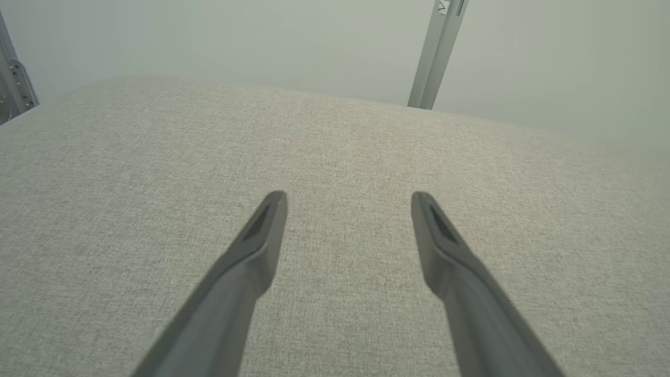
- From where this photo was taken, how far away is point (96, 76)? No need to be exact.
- Point (96, 76) sits about 76 cm away.
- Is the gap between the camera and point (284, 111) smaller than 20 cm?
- No.
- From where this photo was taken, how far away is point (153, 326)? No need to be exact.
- 17 cm.
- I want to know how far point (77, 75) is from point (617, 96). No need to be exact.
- approx 136 cm
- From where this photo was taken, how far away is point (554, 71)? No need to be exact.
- 71 cm or so.
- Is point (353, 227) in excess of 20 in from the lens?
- No.
